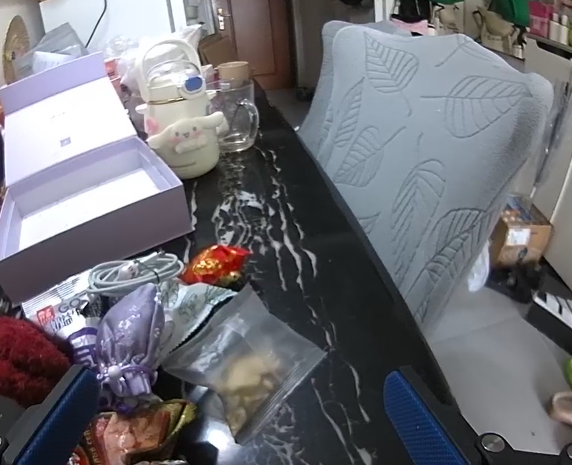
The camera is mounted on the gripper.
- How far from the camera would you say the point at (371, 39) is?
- The camera is 527 mm from the point at (371, 39).
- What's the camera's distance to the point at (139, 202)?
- Around 321 mm.
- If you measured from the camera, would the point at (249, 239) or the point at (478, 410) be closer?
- Looks like the point at (249, 239).
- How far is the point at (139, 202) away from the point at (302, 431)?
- roughly 255 mm
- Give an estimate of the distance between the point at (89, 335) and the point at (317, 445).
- 163 mm or so.
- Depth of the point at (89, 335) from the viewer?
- Looks like 190 mm.
